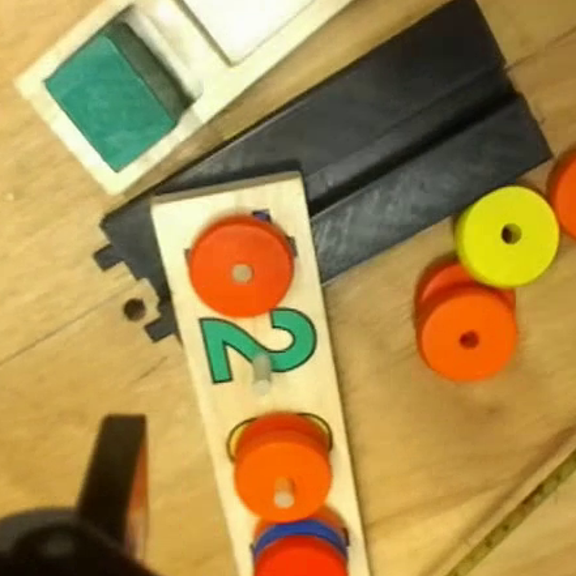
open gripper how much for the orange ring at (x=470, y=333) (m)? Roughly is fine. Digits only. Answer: 0.04
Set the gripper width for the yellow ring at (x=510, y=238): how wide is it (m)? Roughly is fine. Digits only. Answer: 0.04
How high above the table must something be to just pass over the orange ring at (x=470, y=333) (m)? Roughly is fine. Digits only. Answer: 0.02
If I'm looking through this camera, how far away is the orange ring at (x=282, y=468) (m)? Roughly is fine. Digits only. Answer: 0.35
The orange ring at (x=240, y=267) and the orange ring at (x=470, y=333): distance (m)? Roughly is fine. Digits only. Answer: 0.10
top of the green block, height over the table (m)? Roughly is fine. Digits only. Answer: 0.04
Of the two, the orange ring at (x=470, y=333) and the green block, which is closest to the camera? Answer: green block
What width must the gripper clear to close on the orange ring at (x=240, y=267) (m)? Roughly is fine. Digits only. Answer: 0.04
